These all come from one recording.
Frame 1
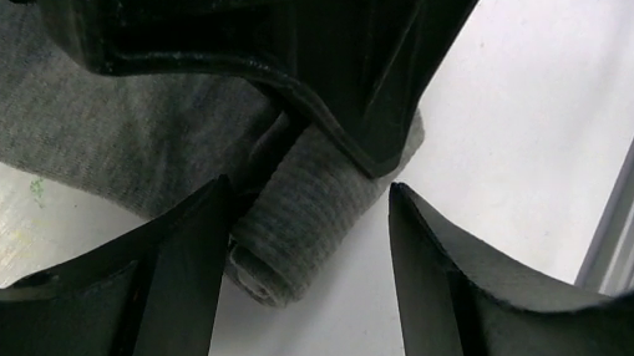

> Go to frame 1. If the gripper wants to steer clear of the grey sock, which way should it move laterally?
right
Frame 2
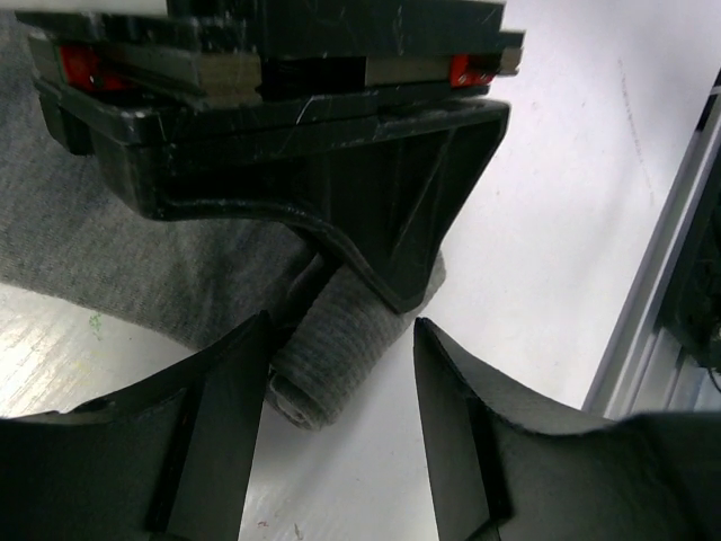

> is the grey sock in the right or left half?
left
